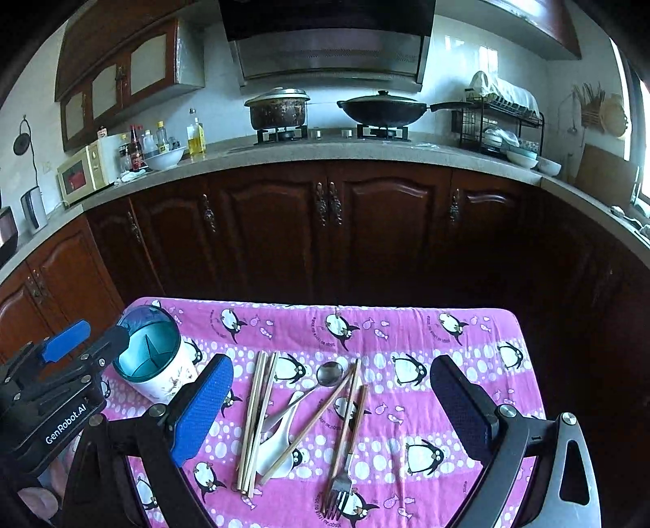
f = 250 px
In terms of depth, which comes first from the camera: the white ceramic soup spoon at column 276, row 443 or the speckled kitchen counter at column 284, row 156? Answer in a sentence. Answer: The white ceramic soup spoon is nearer the lens.
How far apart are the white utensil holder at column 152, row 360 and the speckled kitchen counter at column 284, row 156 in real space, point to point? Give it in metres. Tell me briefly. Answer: About 0.619 m apart.
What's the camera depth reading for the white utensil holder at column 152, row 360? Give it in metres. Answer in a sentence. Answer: The depth is 0.310 m.
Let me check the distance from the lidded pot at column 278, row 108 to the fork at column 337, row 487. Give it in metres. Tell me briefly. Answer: About 1.003 m, straight-line.
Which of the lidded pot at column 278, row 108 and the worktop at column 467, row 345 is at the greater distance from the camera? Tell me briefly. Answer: Farther: the lidded pot
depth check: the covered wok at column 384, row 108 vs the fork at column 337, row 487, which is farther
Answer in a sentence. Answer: The covered wok is the more distant one.
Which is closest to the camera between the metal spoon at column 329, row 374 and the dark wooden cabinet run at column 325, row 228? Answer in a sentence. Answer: Pretty sure it's the metal spoon.
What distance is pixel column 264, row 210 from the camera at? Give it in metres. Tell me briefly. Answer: Maybe 0.775 m.
